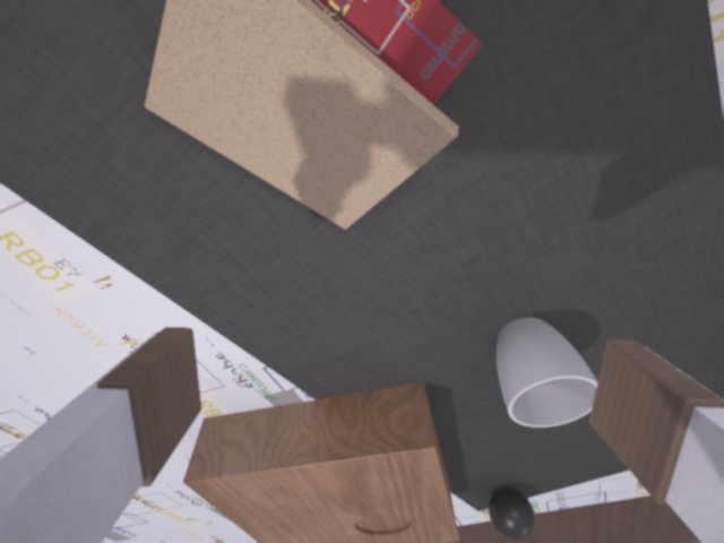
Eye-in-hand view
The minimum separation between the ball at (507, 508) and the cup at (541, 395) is 19 cm.
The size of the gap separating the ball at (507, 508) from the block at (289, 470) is 4 cm.
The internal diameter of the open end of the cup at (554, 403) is 4 cm.
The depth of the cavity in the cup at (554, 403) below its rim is 4 cm.
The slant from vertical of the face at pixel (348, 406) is 0°.
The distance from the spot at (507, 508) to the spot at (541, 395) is 20 cm.
